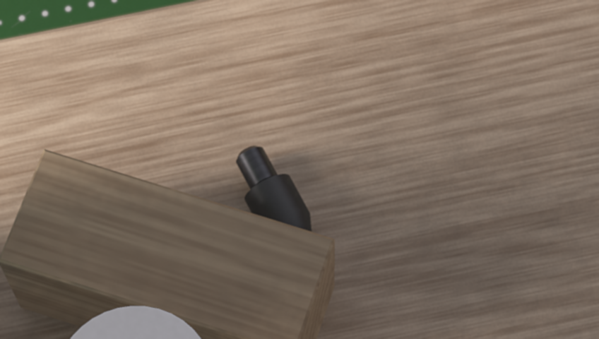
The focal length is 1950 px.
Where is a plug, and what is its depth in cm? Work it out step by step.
Pixel: (271, 190)
Edges: (248, 206), (292, 182)
Size in the image = sqrt((292 - 248)^2 + (206 - 182)^2) = 50 px
Physical size: about 1.6 cm
Distance from the camera = focal length * physical size / size in the image = 1950 * 1.6 / 50 = 62.4 cm
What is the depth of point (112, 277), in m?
0.566
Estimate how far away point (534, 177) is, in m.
0.625
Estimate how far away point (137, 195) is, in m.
0.575
